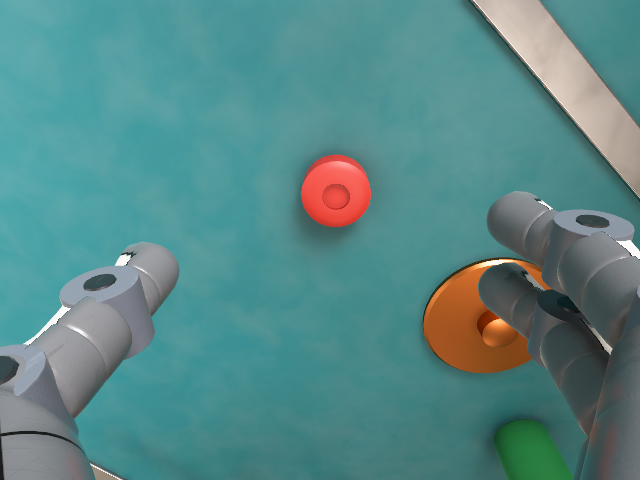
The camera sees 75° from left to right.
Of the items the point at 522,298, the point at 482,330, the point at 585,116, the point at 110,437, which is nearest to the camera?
the point at 522,298

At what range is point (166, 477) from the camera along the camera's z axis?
561mm

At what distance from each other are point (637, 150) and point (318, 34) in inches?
11.29

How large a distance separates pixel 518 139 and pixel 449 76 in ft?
0.272

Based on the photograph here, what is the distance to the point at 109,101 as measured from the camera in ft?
1.155

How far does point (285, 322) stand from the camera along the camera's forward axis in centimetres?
44.8

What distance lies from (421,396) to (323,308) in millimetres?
168

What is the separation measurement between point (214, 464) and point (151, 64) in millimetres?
483

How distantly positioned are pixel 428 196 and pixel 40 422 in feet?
1.164

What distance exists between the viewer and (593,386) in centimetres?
8.5

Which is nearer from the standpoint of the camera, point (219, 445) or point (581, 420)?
point (581, 420)

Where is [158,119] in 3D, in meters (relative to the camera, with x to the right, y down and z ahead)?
(-0.138, -0.103, 0.358)

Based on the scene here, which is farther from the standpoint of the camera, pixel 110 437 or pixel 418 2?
pixel 110 437

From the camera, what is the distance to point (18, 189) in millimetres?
387

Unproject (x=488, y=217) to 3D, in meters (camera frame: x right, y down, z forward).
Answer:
(0.048, -0.006, 0.119)

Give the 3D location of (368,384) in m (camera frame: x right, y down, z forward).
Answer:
(0.056, 0.167, 0.484)

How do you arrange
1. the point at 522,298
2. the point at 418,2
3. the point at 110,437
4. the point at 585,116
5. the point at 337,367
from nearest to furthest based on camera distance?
the point at 522,298 → the point at 418,2 → the point at 585,116 → the point at 337,367 → the point at 110,437

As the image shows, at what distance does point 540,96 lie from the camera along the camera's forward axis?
1.131ft

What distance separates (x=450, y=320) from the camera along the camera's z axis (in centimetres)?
43.3

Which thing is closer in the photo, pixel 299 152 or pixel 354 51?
pixel 354 51

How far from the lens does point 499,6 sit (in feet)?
1.027

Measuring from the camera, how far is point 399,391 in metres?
0.487

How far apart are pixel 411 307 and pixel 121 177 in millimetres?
309
